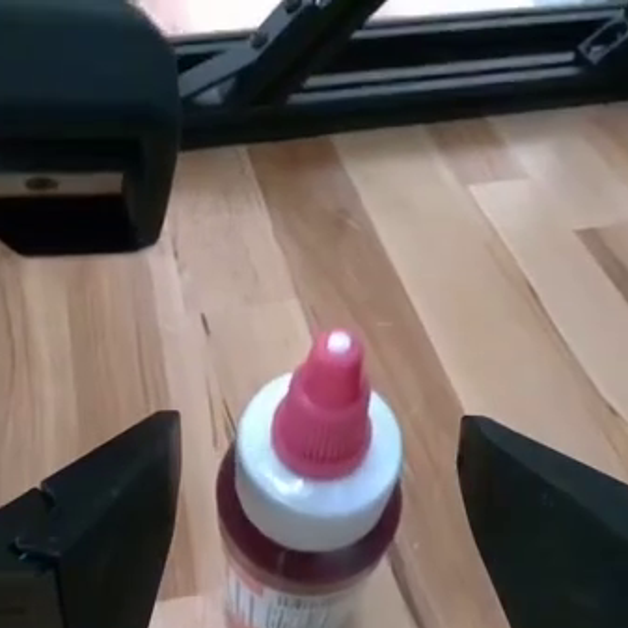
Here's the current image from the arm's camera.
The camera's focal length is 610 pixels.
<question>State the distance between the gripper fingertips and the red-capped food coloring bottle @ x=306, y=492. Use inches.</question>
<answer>0.4 inches.</answer>
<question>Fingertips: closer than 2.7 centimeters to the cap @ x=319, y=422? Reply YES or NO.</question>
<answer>YES.</answer>
